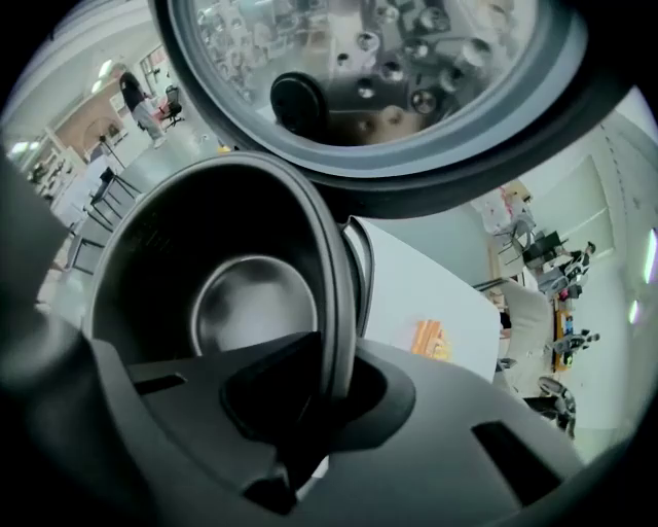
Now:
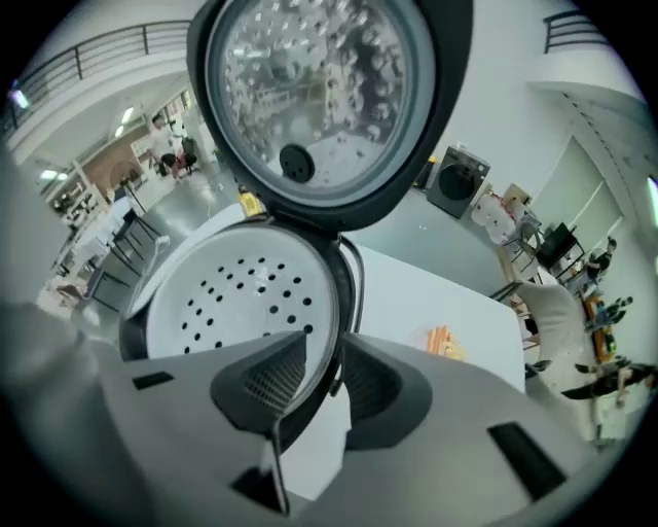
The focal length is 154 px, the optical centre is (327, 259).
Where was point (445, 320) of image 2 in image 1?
[438, 315]
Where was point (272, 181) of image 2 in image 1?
[259, 131]
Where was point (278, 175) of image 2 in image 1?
[268, 122]
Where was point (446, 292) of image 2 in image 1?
[442, 283]
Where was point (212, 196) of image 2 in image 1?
[196, 147]
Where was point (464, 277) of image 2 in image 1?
[451, 259]
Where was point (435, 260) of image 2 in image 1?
[427, 238]
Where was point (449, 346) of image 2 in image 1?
[439, 344]
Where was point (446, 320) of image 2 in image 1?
[439, 315]
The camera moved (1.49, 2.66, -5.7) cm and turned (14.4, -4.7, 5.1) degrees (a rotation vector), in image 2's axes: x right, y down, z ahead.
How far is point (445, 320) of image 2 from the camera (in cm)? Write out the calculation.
Same point in image 1: (438, 315)
Lens distortion: too large to triangulate
Depth ≈ 32.7 cm
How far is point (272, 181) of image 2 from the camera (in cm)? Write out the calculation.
Same point in image 1: (259, 131)
Lens distortion: too large to triangulate
Depth ≈ 18.7 cm
